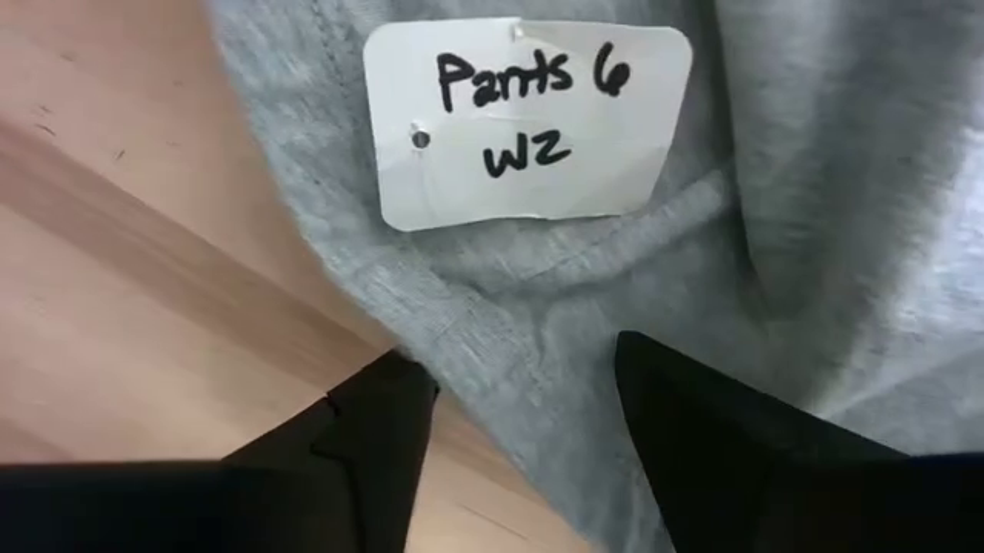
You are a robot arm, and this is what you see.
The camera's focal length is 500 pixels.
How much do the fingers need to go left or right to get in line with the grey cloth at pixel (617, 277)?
0.7 in right
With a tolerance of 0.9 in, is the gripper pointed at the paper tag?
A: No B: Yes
A
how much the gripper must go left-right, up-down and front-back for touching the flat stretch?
0.1 in left, 0.3 in up and 0.2 in forward
